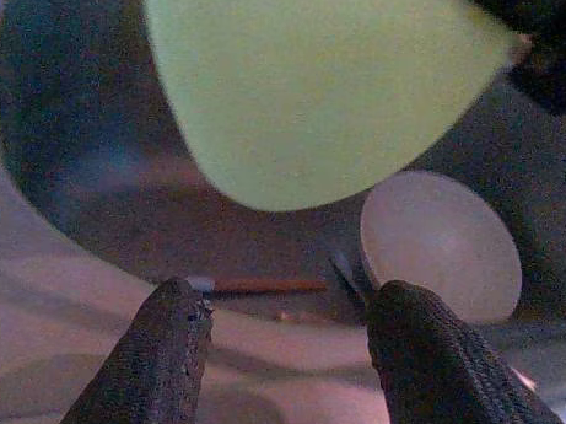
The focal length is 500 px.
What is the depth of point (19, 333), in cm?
12.0
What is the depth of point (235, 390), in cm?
12.4
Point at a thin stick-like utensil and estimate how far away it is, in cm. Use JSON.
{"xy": [262, 286], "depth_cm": 41.9}
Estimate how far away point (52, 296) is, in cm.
13.2
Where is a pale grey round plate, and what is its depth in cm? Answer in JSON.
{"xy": [442, 247], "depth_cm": 51.5}
